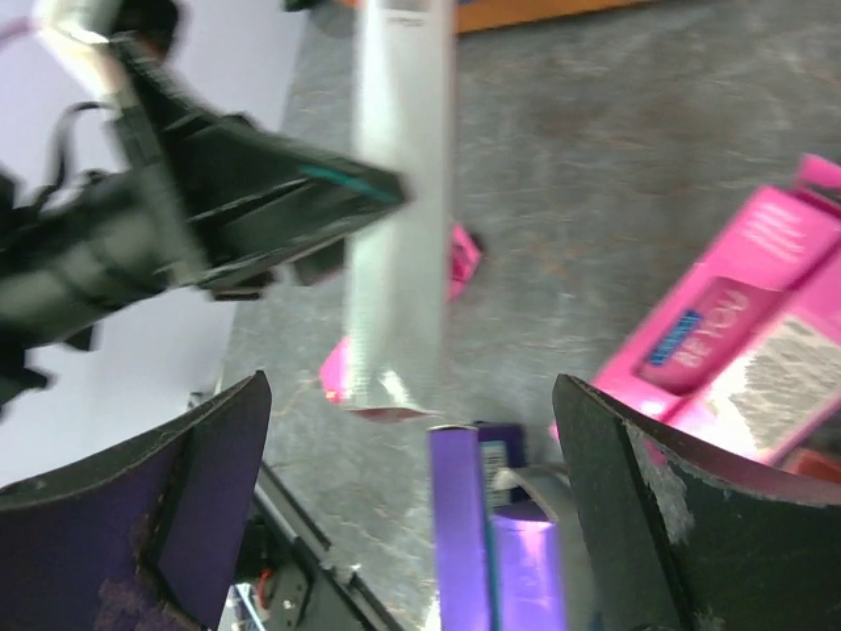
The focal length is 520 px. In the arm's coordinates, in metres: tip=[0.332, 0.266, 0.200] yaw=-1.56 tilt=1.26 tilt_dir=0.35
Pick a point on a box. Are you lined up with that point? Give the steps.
Box: at (775, 393)
Spot straight below the gripper: (667, 412)
Offset right in the image ≈ 0.058 m
Offset up in the image ≈ 0.002 m
Image right, in the arm's axes = (cos(yaw), sin(yaw)) = (cos(-1.56), sin(-1.56)) = (0.011, -1.000)
Image up, in the arm's axes = (-sin(yaw), cos(yaw)) = (1.000, 0.011)
Move = offset right × image right + offset up × image up = 0.058 × (0.011, -1.000) + 0.002 × (1.000, 0.011) = (0.003, -0.058) m
New position = tip + move = (0.332, 0.266) + (0.003, -0.058) = (0.335, 0.208) m
Length of the move = √(0.003² + (-0.058)²) = 0.058 m
Lined up (within 0.02 m)? 0.058 ≥ 0.02, so no
